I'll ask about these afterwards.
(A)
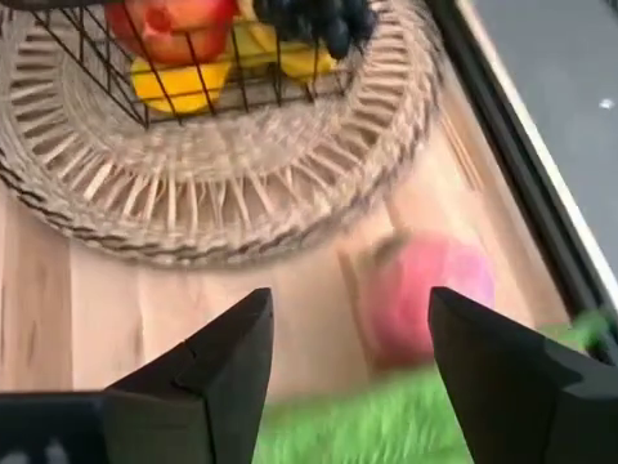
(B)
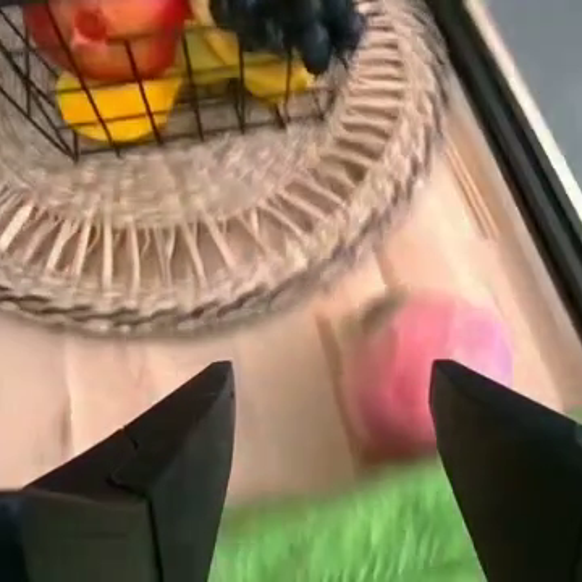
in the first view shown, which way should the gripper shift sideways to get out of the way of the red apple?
Right.
